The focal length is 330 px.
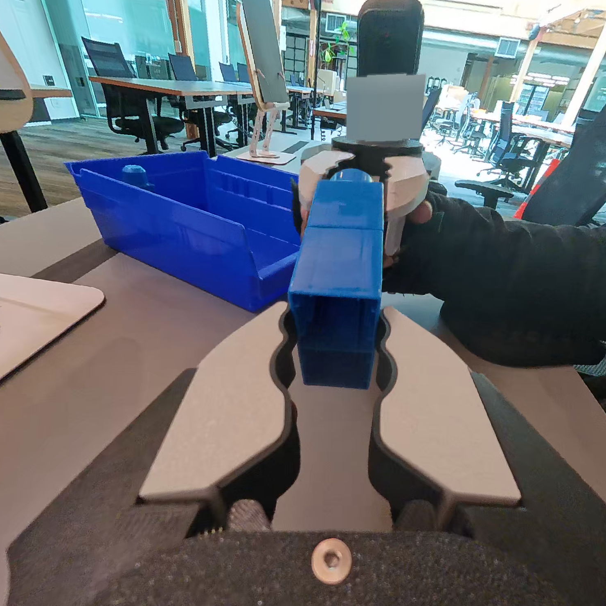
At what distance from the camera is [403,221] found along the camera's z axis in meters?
0.219

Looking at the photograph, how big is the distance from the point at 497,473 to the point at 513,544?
1.4 cm

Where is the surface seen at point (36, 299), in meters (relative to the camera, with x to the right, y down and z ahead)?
(-0.265, 0.000, 0.366)

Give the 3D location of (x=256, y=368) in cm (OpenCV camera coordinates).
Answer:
(-1.3, 1.9, 9.3)

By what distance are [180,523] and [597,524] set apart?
73 millimetres

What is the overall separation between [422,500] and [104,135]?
6045mm

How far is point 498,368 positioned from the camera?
0.311 meters

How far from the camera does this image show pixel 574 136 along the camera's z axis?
287.1 centimetres

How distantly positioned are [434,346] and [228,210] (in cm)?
54.8

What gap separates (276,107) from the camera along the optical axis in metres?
1.106

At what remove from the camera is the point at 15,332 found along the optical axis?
12.62 inches

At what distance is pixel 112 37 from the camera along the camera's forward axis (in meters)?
5.561

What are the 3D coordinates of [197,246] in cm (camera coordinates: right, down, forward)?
(-10.7, -5.7, 36.7)

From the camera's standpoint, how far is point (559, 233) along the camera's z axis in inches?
12.57

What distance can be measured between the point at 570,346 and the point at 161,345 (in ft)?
1.373

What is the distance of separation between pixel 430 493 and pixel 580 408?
31.7cm

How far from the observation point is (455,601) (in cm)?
3.9

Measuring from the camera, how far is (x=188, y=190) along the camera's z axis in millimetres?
579
